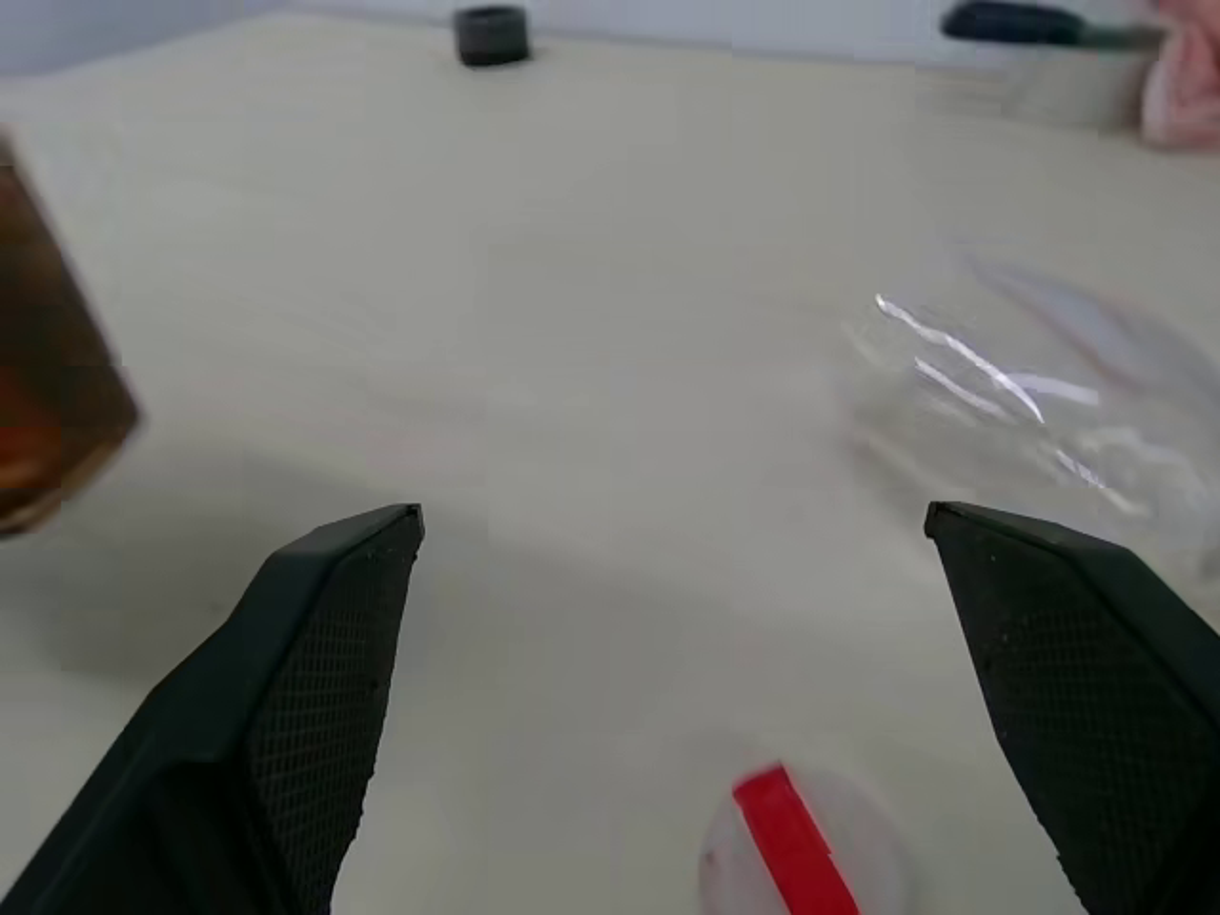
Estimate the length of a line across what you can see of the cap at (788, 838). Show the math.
True span ≈ 3.3 cm
Edge pixels: (706, 838), (898, 838)
Span in pixels = 898 − 706 = 192 px
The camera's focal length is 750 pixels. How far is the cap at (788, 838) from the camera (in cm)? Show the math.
Depth = focal length × true span / span in pixels = 750 × 3.3 / 192 = 12.9 cm
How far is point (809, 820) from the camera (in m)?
0.128
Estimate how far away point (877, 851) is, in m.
0.123
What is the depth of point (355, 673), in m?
0.075
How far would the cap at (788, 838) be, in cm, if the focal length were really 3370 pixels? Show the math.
Depth = focal length × true span / span in pixels = 3370 × 3.3 / 192 = 57.9 cm
